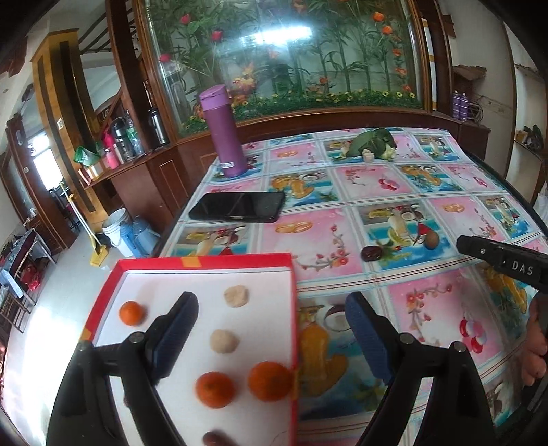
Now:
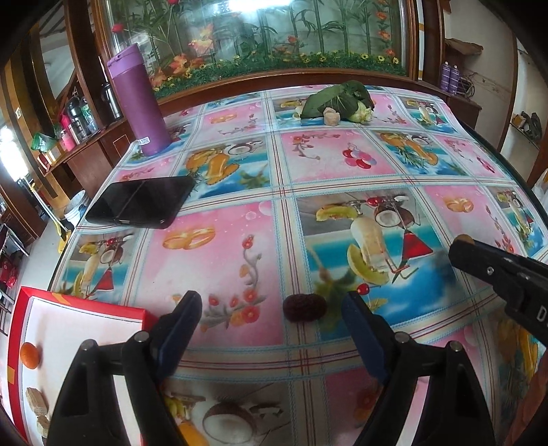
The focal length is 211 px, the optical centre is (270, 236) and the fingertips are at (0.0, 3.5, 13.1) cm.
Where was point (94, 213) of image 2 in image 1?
[197, 212]
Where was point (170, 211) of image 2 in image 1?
[276, 212]
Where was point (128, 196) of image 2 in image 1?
[233, 202]
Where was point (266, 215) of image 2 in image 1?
[341, 215]
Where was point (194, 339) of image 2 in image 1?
[312, 276]
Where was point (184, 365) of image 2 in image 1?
[308, 290]
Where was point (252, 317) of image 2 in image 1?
[344, 262]
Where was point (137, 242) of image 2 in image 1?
[250, 230]
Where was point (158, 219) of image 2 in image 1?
[267, 216]
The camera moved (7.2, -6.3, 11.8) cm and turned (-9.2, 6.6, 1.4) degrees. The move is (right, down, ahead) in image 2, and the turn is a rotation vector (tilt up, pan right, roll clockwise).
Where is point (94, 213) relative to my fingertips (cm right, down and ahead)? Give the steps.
Same point in image 1: (197, 212)
Lens distortion: too large to triangulate
Depth ≈ 21.4 cm
Right of the camera ≈ -24.3 cm
Down from the camera ≈ -3.2 cm
From the fingertips = (right, down, depth) - fingertips = (-24.3, -3.2, 21.4) - (0.0, 3.5, 13.1) = (-24.3, -6.7, 8.3) cm
Between the fingers? no
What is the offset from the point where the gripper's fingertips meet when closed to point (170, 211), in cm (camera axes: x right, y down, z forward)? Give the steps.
Same point in image 1: (276, 212)
Lens distortion: too large to triangulate
Depth ≈ 19.6 cm
Right of the camera ≈ -10.2 cm
Down from the camera ≈ -2.5 cm
From the fingertips = (right, down, depth) - fingertips = (-10.2, -2.5, 19.6) - (0.0, 3.5, 13.1) = (-10.2, -6.0, 6.5) cm
Between the fingers? no
